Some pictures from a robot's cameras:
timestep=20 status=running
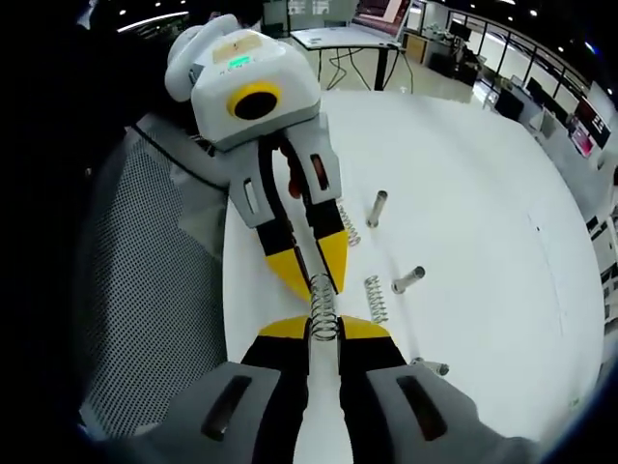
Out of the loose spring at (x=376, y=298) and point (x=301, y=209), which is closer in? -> the loose spring at (x=376, y=298)
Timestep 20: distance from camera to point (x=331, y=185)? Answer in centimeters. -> 13.6 centimeters
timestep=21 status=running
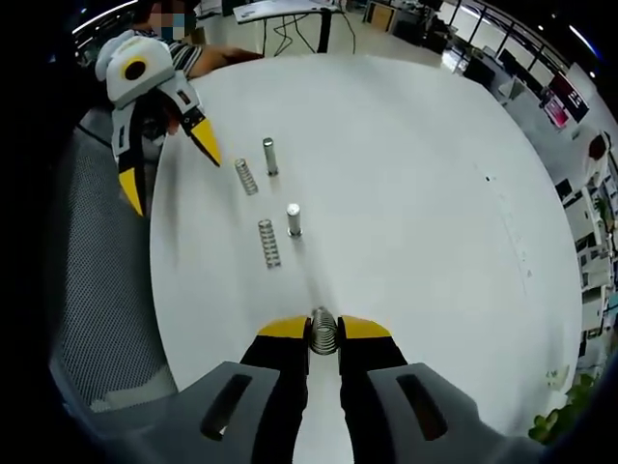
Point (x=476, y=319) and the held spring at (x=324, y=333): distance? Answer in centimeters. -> 24.3 centimeters
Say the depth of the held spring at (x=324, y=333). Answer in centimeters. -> 10.8 centimeters
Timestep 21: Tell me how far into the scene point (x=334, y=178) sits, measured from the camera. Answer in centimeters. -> 25.8 centimeters
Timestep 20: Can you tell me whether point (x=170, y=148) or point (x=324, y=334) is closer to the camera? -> point (x=324, y=334)
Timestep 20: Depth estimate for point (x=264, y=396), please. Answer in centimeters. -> 4.3 centimeters
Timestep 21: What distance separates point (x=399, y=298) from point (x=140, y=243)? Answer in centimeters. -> 35.7 centimeters
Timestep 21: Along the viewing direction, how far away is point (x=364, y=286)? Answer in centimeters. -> 21.1 centimeters
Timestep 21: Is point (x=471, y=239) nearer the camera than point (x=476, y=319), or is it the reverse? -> point (x=476, y=319)
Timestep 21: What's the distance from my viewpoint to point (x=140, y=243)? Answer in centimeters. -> 21.8 centimeters
